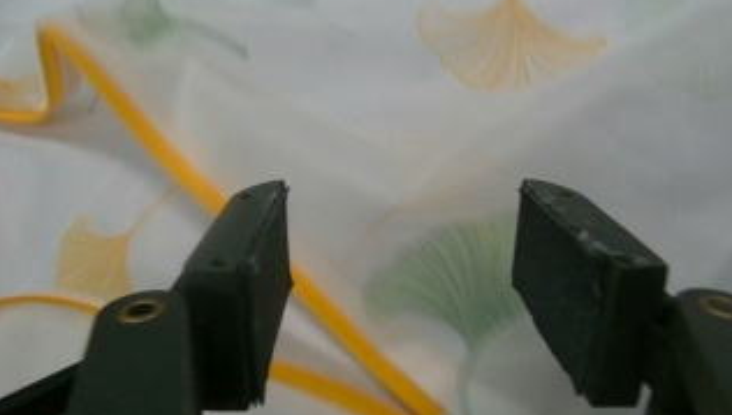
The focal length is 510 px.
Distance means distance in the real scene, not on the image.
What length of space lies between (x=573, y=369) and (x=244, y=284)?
53mm

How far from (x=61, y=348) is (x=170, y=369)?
13.5 centimetres

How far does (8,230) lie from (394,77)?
16.5cm

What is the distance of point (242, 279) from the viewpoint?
0.233ft

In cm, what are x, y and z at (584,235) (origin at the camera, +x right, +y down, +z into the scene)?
(3.4, 0.4, 7.8)

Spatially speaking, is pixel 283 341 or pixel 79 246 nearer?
pixel 283 341

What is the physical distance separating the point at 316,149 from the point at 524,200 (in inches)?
3.54

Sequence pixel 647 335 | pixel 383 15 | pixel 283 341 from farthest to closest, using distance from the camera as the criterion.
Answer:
pixel 383 15, pixel 283 341, pixel 647 335

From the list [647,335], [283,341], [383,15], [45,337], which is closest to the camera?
[647,335]

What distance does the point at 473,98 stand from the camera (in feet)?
0.529

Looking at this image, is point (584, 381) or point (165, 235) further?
point (165, 235)

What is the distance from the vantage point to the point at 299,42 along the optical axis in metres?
0.201

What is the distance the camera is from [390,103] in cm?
17.1

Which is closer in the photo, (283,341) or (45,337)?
(283,341)

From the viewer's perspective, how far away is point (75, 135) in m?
0.217

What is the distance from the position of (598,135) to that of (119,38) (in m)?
0.220

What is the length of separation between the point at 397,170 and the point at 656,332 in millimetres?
96

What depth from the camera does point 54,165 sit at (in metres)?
0.213

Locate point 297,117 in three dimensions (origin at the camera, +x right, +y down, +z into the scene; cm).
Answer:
(-2.4, -3.2, 18.1)

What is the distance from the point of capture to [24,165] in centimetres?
21.9

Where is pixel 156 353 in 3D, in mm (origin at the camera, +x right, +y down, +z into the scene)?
(-25, 17, 61)

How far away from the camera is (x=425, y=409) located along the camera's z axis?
0.397 ft

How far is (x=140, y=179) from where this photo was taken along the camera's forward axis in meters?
0.192
